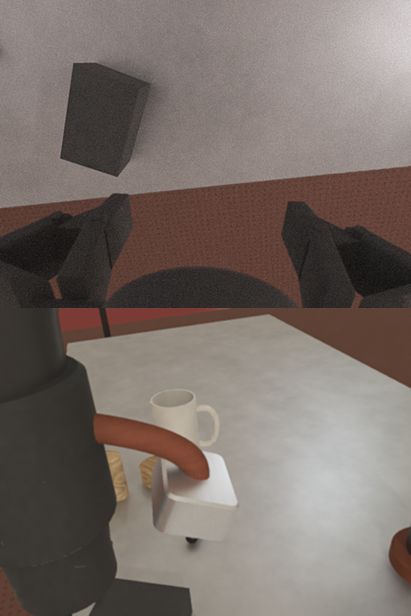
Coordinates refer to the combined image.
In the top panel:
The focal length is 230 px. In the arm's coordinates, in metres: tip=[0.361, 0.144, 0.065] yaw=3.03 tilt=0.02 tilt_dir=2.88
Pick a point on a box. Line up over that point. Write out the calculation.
Box: at (103, 118)
Spot straight below the gripper: (208, 129)
Gap right in the image: about -0.095 m
Gap up in the image: about 0.020 m
Image right, in the arm's axes = (cos(yaw), sin(yaw)) = (cos(3.03), sin(3.03)) = (-0.994, 0.111)
Image up, in the arm's axes = (-sin(yaw), cos(yaw)) = (-0.111, -0.994)
Move = gap right * image right + gap up * image up = -0.095 * (-0.994, 0.111) + 0.020 * (-0.111, -0.994) = (0.092, -0.030) m
Target = tip + move = (0.361, 0.144) + (0.092, -0.030) = (0.453, 0.114) m
Distance to move = sqrt(0.092^2 + (-0.030)^2) = 0.097 m
Already lined up (within 0.02 m)? 0.097 >= 0.02, so no
